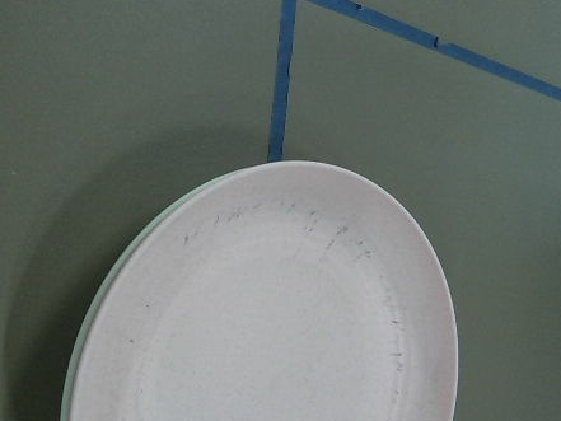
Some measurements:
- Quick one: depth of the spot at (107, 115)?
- 26.7 cm
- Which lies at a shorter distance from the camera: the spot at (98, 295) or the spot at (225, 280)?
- The spot at (98, 295)
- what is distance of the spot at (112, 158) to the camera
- 26.9 cm
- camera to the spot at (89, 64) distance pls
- 26.2 cm
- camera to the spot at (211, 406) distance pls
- 28.7 cm
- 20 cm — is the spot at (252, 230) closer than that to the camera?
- No
